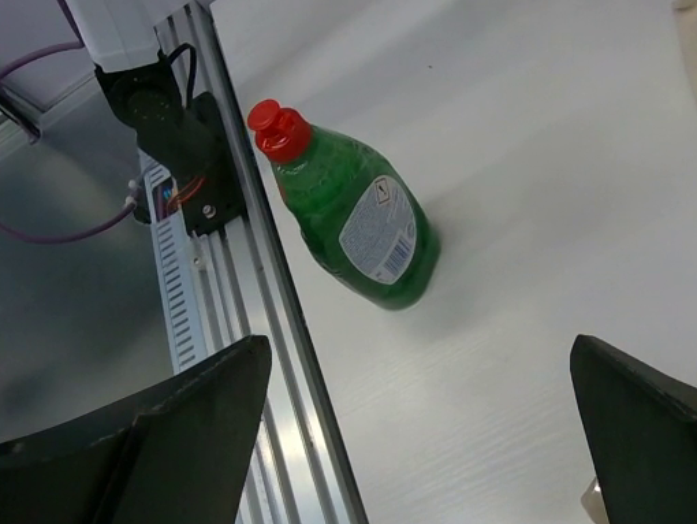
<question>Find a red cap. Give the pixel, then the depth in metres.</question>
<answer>(276, 126), 0.287 metres</answer>
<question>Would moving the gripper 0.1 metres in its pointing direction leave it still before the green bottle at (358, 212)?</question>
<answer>Yes.</answer>
